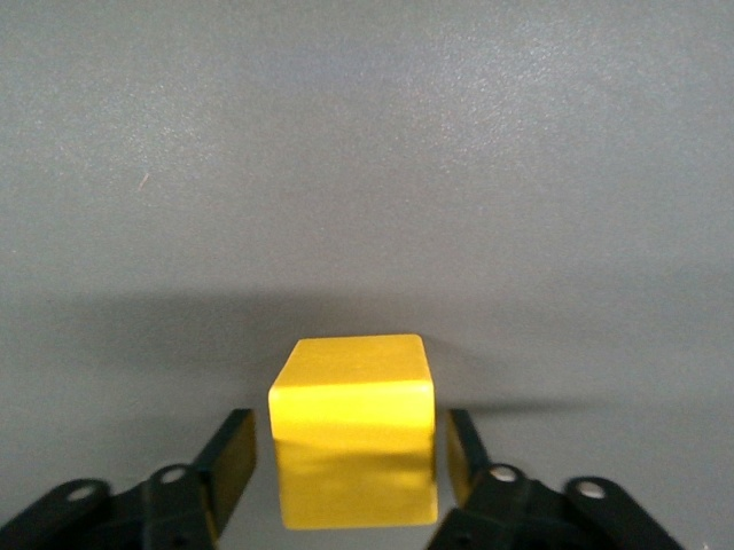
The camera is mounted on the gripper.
Does the block measure wider than 2 centimeters across? (yes/no) Answer: yes
